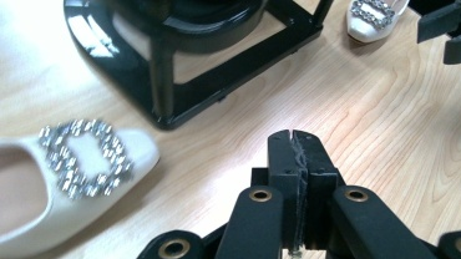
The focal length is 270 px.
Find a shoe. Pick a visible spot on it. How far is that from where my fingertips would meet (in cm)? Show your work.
Where the fingertips would meet: at (288, 154), depth ≈ 11.2 cm
Shoe: at (72, 168), depth ≈ 16.0 cm
Ahead = object depth - fingertip depth = 16.0 - 11.2 = 4.8 cm
Right of the fingertips ≈ -12.4 cm
Down from the fingertips ≈ 1.0 cm
Straight-line distance = √(ahead² + right² + down²) = √(4.8² + (-12.4)² + 1.0²) = 13.3 cm
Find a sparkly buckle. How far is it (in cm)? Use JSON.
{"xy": [380, 23], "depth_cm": 36.2}
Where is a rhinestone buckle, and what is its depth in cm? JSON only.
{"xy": [80, 186], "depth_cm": 15.7}
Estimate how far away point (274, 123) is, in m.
0.274
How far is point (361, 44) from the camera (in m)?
0.393
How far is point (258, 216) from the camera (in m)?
0.065
